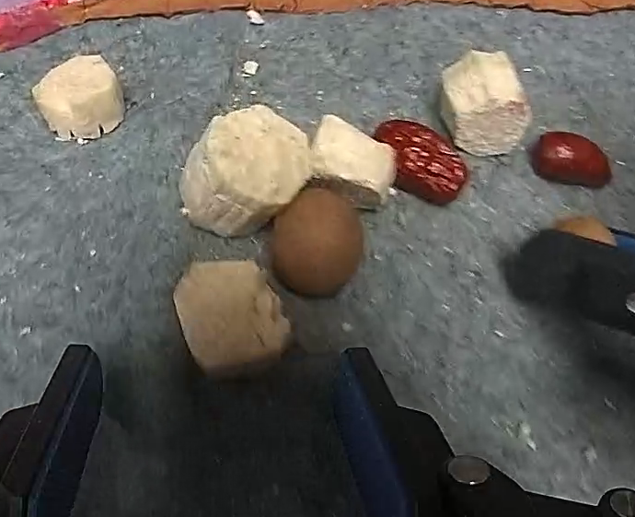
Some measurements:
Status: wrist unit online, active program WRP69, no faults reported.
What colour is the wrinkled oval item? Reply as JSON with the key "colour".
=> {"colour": "dark red"}
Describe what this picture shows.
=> Several pale, roughly cut chunks, two reddish oval items and round brown items are scattered on a fuzzy surface, with dark gripper fingers reaching in from the edges.
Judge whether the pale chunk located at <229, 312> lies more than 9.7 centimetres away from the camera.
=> yep
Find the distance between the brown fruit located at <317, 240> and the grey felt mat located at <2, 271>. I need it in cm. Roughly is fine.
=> I'd say 8 centimetres.
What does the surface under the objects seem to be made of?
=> It looks like a felt or carpet-like fabric.
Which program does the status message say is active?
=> The active program is WRP69.
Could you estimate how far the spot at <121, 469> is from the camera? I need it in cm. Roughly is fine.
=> Approximately 12 centimetres.
